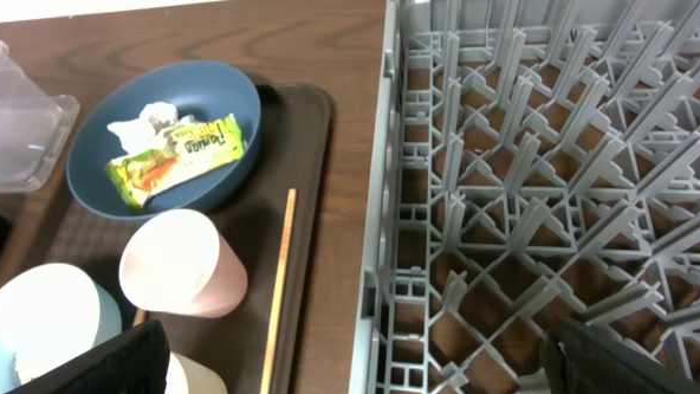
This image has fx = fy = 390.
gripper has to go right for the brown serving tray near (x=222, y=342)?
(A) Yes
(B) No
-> (B)
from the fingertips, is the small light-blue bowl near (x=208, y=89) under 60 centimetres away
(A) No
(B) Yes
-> (B)
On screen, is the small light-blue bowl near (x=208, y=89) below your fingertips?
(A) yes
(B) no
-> (B)
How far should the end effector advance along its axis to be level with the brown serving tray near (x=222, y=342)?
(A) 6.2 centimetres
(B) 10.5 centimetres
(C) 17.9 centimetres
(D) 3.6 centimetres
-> (C)
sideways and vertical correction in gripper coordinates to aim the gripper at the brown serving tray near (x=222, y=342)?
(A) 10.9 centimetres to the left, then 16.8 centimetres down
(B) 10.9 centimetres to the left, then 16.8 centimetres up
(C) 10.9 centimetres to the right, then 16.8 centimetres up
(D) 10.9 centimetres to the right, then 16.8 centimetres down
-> (A)
